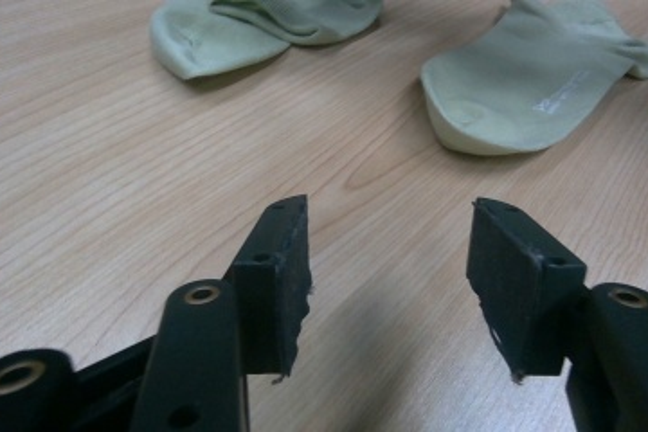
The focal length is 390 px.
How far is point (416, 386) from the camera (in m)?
0.114
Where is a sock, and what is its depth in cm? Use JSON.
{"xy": [207, 44], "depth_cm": 19.1}
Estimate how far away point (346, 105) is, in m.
0.184
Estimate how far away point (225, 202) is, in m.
0.144
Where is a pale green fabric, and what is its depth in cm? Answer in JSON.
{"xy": [515, 87], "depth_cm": 20.5}
